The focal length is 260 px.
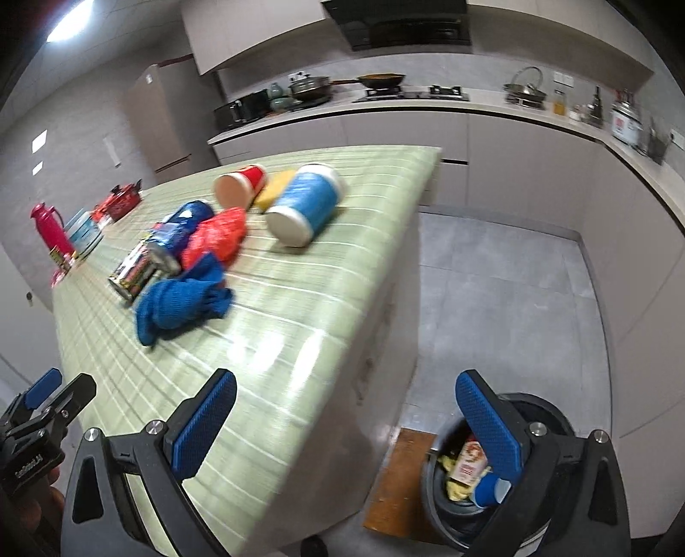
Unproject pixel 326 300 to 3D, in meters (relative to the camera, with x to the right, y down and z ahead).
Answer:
(-0.014, 0.005, 0.219)

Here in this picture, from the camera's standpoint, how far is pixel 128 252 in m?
0.439

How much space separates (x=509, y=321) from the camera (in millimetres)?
1070

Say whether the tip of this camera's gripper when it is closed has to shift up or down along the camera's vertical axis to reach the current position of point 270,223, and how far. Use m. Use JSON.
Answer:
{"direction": "up", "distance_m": 0.112}

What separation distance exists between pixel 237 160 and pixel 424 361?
2.145 metres

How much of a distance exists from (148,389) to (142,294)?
18.6 centimetres

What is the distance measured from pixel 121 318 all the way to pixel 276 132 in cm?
183.0

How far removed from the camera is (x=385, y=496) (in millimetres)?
411

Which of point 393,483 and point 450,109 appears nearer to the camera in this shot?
point 393,483

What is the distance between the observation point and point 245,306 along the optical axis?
0.237 m

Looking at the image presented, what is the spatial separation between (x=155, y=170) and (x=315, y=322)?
312.5 centimetres

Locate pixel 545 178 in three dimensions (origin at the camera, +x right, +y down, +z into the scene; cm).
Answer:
(120.1, -68.8, 110.6)

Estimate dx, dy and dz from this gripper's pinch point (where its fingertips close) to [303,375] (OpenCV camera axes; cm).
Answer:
(-2.9, 2.0, 4.7)

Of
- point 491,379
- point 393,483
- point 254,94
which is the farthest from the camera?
point 254,94

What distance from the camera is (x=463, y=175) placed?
4.543 feet

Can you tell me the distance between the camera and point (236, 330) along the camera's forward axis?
0.218 m

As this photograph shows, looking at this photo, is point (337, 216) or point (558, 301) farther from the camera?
point (558, 301)

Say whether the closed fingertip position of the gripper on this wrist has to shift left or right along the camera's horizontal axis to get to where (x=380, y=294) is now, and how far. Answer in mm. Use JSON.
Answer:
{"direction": "right", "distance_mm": 37}

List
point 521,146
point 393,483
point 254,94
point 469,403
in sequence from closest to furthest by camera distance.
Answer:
point 469,403, point 393,483, point 521,146, point 254,94

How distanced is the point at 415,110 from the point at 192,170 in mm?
1956

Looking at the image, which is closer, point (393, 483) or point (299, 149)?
point (393, 483)

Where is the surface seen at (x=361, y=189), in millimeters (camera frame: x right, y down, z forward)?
(25, -144, 340)

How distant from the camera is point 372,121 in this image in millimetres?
1343

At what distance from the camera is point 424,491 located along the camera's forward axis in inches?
9.62

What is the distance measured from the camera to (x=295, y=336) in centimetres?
20.0

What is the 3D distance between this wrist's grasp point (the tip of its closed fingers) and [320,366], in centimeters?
5.7

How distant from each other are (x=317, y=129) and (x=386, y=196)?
1.569 m
